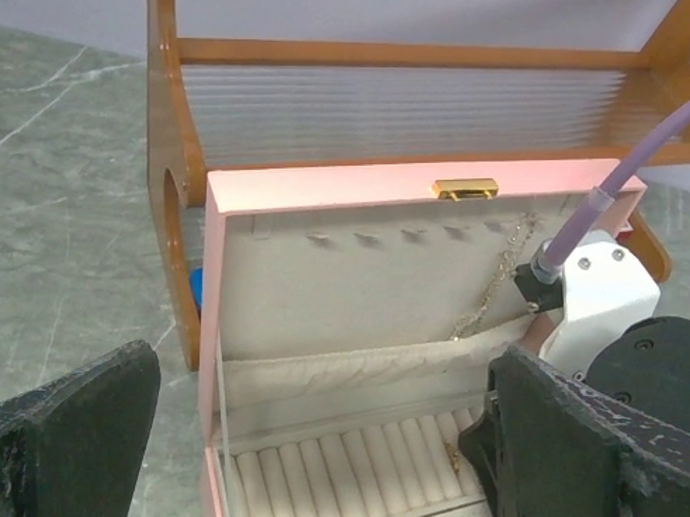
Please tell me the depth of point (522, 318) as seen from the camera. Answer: 40 cm
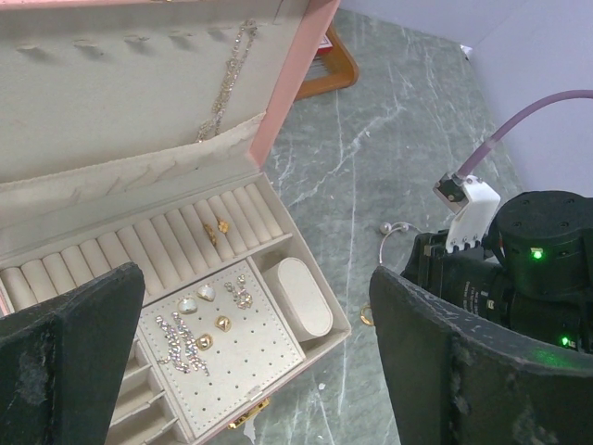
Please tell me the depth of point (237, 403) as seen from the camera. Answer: 28 cm
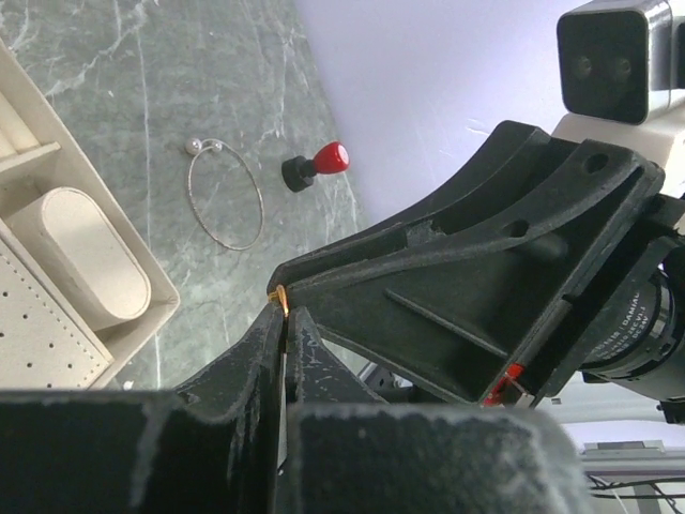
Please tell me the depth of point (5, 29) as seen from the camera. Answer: 29 cm
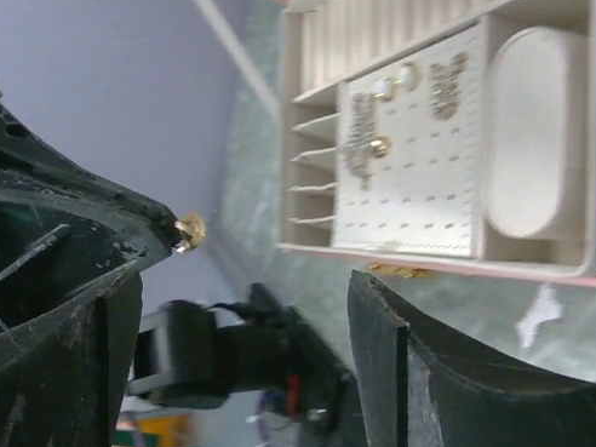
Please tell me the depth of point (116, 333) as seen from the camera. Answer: 13 cm
